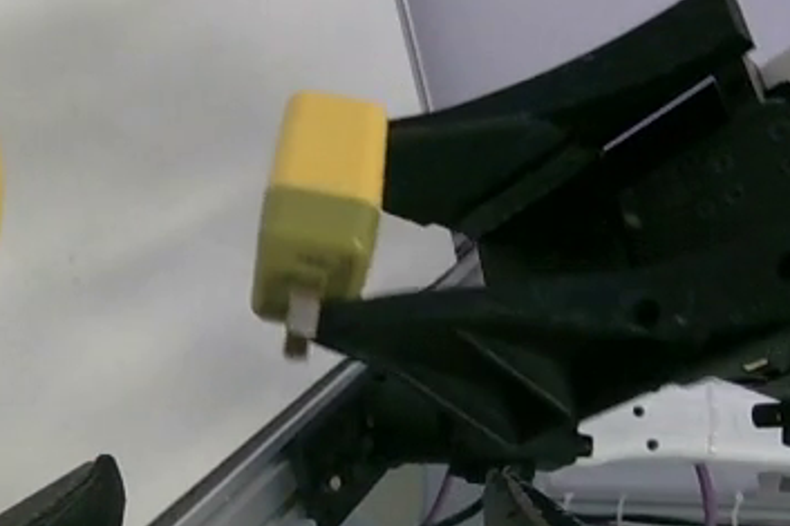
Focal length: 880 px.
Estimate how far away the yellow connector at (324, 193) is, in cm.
21.3
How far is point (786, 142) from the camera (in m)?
0.21
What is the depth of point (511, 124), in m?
0.23
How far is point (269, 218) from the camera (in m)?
0.19
